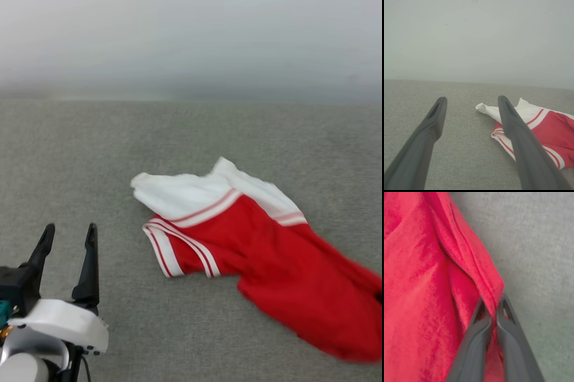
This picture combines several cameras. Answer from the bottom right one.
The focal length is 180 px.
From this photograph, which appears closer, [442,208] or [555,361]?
[555,361]

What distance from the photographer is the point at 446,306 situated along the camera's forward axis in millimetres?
132

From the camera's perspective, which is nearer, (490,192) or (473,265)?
(473,265)

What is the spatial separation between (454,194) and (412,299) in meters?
0.109

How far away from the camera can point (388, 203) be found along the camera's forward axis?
163 mm

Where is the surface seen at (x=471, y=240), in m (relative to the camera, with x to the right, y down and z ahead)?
(-0.006, -0.037, 0.138)

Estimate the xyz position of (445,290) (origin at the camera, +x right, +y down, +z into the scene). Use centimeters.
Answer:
(-2.6, 0.3, 14.1)

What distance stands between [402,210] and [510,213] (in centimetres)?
9.6

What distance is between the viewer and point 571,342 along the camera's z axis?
124 millimetres

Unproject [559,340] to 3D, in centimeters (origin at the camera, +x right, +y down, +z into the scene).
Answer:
(6.1, 4.0, 12.6)

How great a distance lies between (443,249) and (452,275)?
0.025 m

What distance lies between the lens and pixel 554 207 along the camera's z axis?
0.462ft

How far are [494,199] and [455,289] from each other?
9.0cm

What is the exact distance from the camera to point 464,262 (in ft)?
0.455

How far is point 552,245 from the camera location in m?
0.136

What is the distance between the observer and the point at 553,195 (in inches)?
5.63

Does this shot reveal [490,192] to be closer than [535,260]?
No

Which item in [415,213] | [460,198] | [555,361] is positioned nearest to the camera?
[555,361]

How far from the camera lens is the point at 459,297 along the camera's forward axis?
133 millimetres

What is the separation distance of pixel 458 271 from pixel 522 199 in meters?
0.085

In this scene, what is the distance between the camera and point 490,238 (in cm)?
15.2

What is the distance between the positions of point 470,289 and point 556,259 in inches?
2.86

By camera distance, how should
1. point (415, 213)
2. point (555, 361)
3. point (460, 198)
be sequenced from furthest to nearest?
1. point (460, 198)
2. point (415, 213)
3. point (555, 361)
